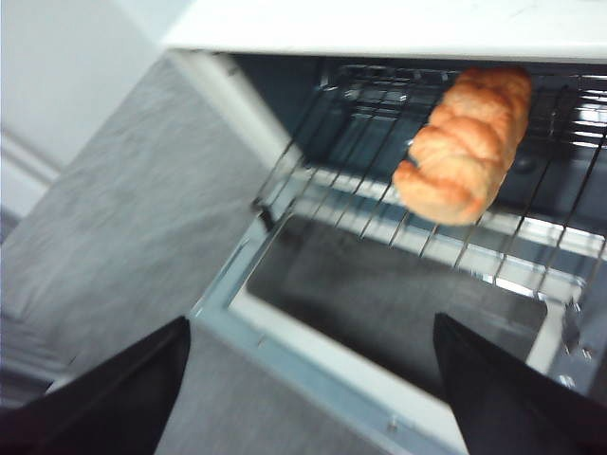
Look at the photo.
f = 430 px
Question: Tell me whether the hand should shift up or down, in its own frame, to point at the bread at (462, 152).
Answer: Shift up.

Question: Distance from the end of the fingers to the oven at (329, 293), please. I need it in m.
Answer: Estimated at 0.256m.

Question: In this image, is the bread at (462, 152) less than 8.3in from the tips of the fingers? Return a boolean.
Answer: True

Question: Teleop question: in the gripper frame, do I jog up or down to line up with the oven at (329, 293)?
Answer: Go down.

